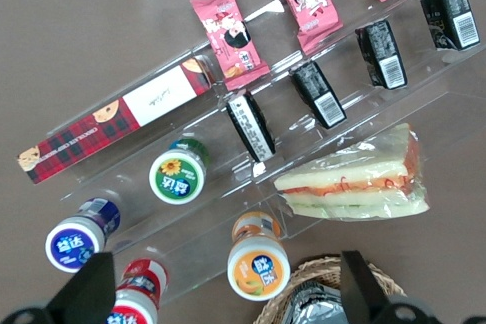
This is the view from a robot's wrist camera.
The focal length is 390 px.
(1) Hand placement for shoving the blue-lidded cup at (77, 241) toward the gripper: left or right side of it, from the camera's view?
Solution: left
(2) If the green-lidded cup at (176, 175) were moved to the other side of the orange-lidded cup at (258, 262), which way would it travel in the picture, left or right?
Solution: right
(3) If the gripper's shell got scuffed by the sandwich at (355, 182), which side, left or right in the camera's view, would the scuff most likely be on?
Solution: right
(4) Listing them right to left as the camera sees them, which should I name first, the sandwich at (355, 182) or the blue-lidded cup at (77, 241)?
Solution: the sandwich
